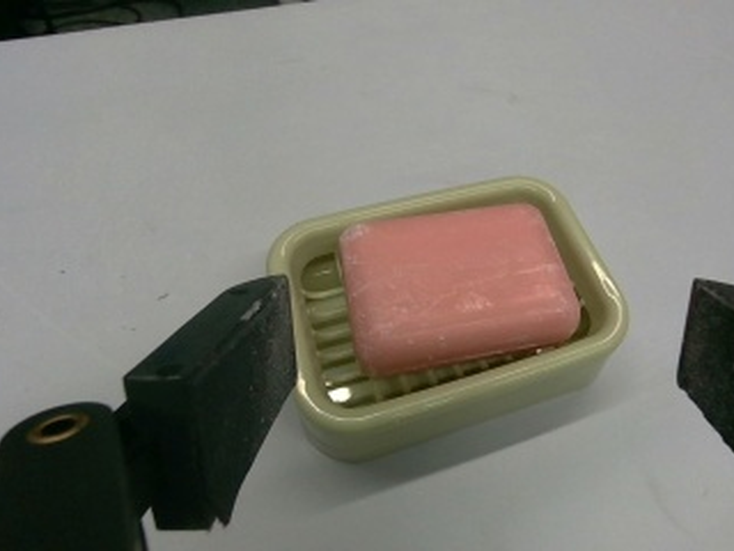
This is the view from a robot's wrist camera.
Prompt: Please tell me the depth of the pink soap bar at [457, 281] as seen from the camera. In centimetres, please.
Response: Estimated at 16.5 cm.

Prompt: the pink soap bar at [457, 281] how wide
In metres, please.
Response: Approximately 0.073 m.

